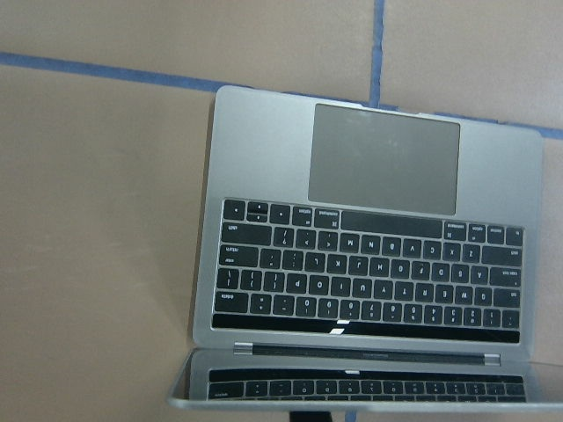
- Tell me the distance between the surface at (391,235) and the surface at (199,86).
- 20.8 centimeters.
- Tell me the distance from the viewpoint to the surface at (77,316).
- 32.1 centimeters.
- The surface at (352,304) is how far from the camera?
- 34.7 centimeters.
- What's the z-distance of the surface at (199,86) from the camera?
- 34.5 centimeters.
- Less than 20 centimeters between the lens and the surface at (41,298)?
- No.
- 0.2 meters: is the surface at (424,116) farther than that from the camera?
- Yes.
